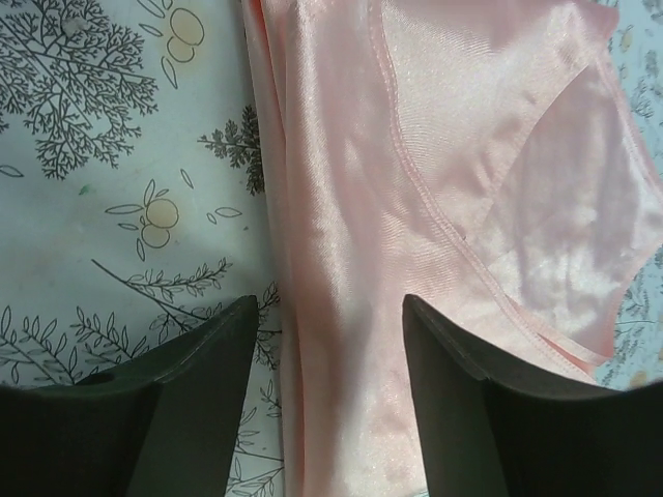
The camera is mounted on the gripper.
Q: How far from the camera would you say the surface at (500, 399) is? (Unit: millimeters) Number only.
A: 62
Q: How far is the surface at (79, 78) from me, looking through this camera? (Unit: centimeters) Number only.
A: 11.6
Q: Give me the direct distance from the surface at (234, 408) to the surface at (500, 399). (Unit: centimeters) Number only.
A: 8.0
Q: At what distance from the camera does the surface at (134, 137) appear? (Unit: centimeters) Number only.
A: 12.5
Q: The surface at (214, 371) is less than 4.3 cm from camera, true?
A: Nope
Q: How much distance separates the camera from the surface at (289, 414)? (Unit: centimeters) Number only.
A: 16.8
